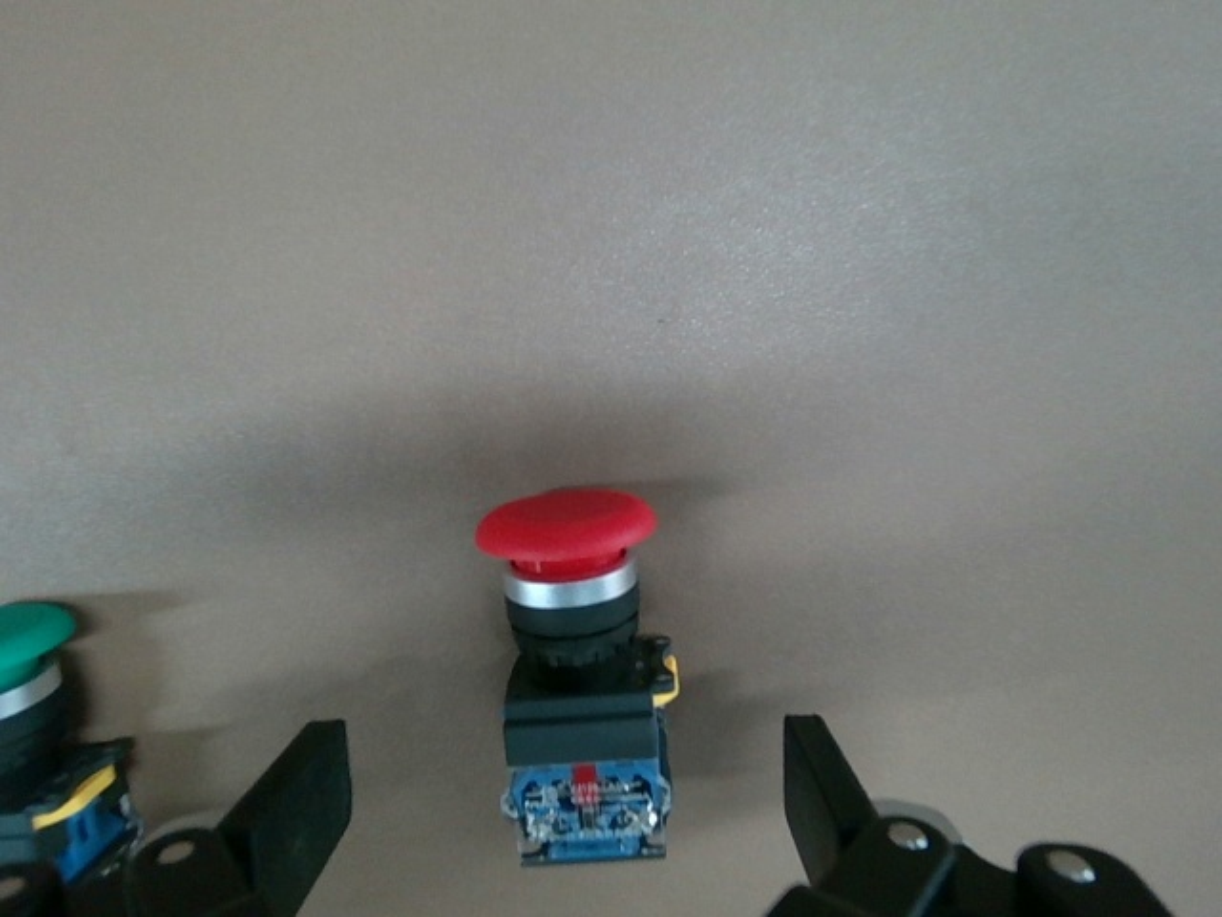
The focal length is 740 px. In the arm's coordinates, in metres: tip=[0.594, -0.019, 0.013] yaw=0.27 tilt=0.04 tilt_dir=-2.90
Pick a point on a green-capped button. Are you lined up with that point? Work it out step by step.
Green-capped button: pixel (35, 629)
Going straight down, the gripper lands at: (566, 730)
Gap right in the picture ≈ -0.126 m
Gap up in the picture ≈ 0.020 m
Picture right, in the arm's axes = (cos(yaw), sin(yaw)) = (cos(0.27), sin(0.27)) = (0.964, 0.267)
Picture up, in the arm's axes = (-sin(yaw), cos(yaw)) = (-0.267, 0.964)
Move = gap right × picture right + gap up × picture up = -0.126 × (0.964, 0.267) + 0.020 × (-0.267, 0.964) = (-0.127, -0.014) m
Goal = tip + move = (0.594, -0.019) + (-0.127, -0.014) = (0.467, -0.033) m
Distance to move = √((-0.127)² + (-0.014)²) = 0.128 m
Lined up (within 0.02 m)? 0.128 ≥ 0.02, so no
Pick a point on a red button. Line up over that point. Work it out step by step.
Red button: pixel (562, 535)
Going straight down, the gripper lands at: (566, 730)
Gap right in the picture ≈ 0.000 m
Gap up in the picture ≈ 0.045 m
Picture right, in the arm's axes = (cos(yaw), sin(yaw)) = (cos(0.27), sin(0.27)) = (0.964, 0.267)
Picture up, in the arm's axes = (-sin(yaw), cos(yaw)) = (-0.267, 0.964)
Move = gap right × picture right + gap up × picture up = 0.000 × (0.964, 0.267) + 0.045 × (-0.267, 0.964) = (-0.012, 0.043) m
Goal = tip + move = (0.594, -0.019) + (-0.012, 0.043) = (0.582, 0.024) m
Distance to move = √((-0.012)² + 0.043²) = 0.045 m
Lined up before the move (within 0.02 m)? 0.045 ≥ 0.02, so no
